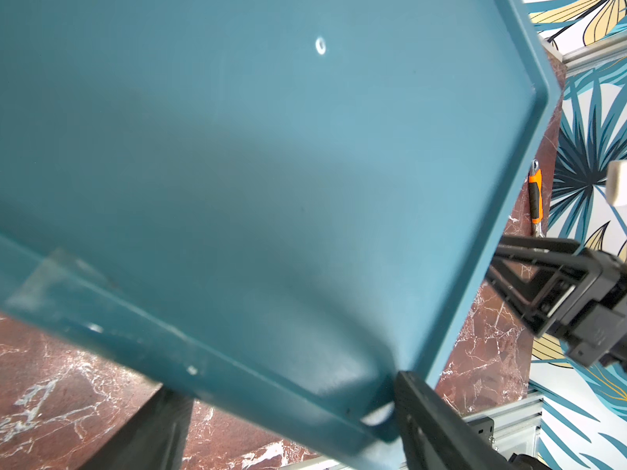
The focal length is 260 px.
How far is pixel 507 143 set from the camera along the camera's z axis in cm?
14.5

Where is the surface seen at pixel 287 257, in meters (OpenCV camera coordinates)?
(-0.009, 0.007, 0.085)

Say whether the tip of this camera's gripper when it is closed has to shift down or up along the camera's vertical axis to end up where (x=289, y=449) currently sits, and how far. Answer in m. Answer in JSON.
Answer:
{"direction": "down", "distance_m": 0.207}

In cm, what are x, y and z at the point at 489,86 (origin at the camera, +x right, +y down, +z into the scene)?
(8.5, -6.8, 13.6)

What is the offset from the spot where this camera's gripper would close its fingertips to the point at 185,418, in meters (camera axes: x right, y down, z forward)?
(-0.034, 0.007, -0.011)

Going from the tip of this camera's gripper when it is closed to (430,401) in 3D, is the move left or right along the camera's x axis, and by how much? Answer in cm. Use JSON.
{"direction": "right", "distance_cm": 4.2}

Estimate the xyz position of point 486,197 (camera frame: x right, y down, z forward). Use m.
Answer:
(0.084, -0.017, 0.136)

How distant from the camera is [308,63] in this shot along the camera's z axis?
86 millimetres

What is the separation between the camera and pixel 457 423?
0.071m

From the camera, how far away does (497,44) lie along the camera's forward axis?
0.140 m

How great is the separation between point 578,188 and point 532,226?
166 mm

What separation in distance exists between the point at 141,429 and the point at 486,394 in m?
0.673

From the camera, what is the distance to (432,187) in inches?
4.64

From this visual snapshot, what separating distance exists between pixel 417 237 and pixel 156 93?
102mm

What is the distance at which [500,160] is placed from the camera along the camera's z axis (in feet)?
0.466

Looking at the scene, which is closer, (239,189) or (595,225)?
(239,189)

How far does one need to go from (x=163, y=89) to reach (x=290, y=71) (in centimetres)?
3.9

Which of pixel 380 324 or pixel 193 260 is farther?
pixel 380 324

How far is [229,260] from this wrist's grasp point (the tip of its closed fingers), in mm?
50

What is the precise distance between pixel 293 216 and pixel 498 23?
14.7 cm

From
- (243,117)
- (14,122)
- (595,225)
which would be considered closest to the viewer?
(14,122)

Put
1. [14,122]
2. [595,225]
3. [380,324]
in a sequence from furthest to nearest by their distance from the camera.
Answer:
[595,225] > [380,324] > [14,122]

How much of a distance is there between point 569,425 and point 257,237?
897mm

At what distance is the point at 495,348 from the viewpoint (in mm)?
562

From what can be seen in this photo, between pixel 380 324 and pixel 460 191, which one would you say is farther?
pixel 460 191

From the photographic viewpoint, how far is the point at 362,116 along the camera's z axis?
0.323ft

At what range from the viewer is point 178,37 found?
0.064m
